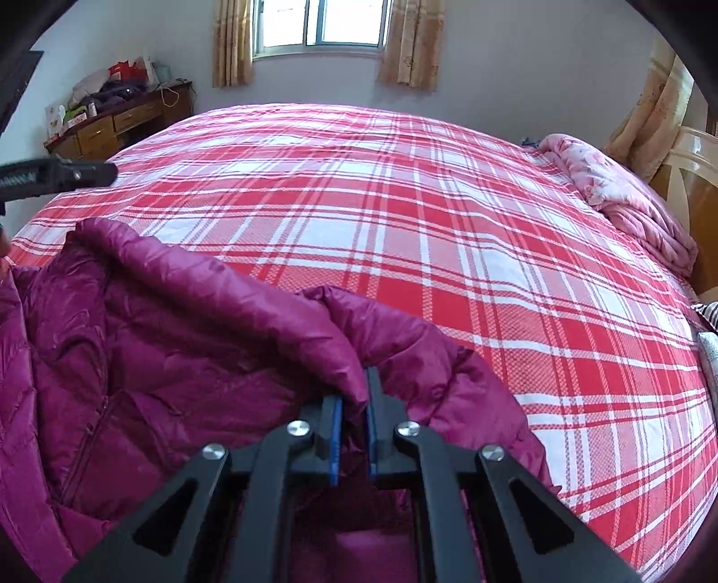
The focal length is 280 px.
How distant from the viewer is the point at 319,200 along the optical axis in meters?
0.272

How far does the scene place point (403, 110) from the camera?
56.94 inches

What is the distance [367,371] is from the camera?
115 mm

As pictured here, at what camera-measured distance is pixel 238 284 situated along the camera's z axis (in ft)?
0.412

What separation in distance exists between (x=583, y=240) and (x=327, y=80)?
6.085ft

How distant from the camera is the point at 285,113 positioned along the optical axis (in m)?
0.691

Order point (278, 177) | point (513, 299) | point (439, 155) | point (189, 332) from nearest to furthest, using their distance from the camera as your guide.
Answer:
point (189, 332) → point (513, 299) → point (278, 177) → point (439, 155)

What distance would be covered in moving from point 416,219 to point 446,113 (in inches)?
66.94

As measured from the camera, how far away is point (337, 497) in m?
0.090

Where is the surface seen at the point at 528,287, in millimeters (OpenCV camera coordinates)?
(161, -16, 210)

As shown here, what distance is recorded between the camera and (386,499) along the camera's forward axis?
0.289 ft

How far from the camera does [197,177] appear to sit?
31.9cm

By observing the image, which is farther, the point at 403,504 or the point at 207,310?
the point at 207,310

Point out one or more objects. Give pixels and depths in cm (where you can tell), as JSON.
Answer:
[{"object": "plaid sheet", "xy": [448, 224], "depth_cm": 26.2}, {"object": "rolled pink floral quilt", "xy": [628, 202]}, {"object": "cluttered wooden desk", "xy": [117, 120]}, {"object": "jacket", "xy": [157, 337], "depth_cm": 12.8}]

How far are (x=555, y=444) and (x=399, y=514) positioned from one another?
0.112 metres

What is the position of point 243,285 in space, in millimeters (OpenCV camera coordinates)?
(-51, -10, 126)

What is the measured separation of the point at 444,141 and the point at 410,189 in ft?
1.229

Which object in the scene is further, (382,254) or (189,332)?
(382,254)
